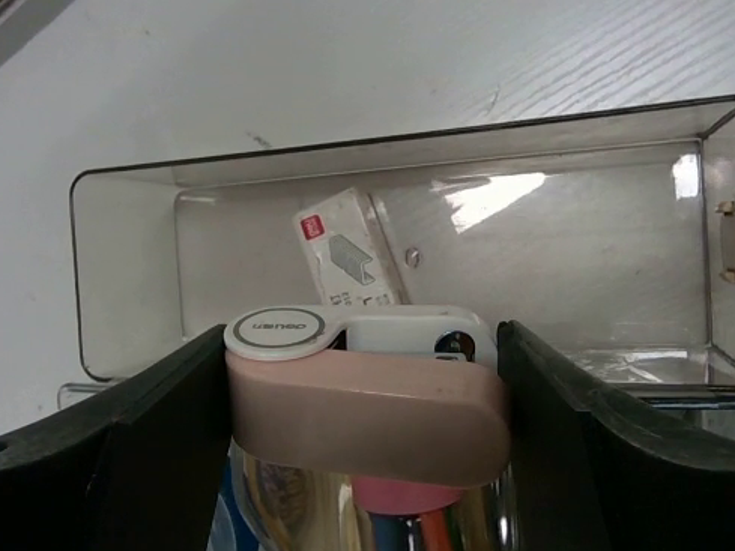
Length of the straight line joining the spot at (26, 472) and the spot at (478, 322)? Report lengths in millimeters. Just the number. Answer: 103
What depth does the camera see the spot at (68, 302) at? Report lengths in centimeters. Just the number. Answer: 30.5
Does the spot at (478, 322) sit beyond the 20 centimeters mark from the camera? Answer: no
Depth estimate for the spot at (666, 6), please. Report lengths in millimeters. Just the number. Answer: 207
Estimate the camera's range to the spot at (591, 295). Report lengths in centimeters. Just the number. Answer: 22.1
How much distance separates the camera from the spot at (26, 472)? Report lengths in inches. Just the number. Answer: 2.5
